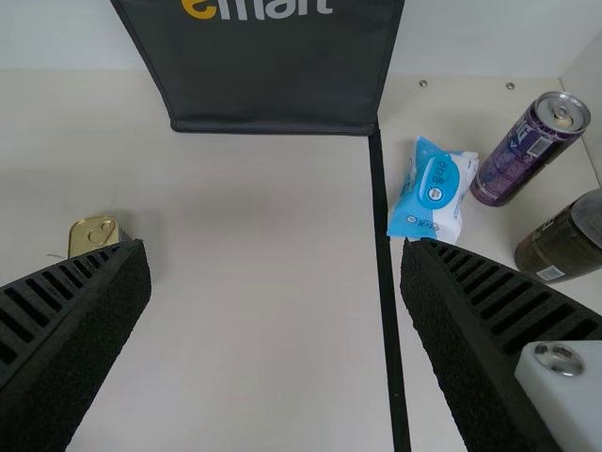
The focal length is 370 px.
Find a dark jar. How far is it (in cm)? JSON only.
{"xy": [564, 240], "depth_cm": 38.0}
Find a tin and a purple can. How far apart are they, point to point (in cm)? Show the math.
Tin: at (95, 236), depth ≈ 42.1 cm
Purple can: at (529, 150), depth ≈ 39.7 cm
Difference in the image plane ≈ 49.2 cm
Depth difference = 42.1 - 39.7 = 2.4 cm
Distance = sqrt(difference in the image plane^2 + depth difference^2) = sqrt(49.2^2 + 2.4^2) = 49.3 cm
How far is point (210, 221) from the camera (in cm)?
48.2
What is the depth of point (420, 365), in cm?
41.1
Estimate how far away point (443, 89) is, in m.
0.589
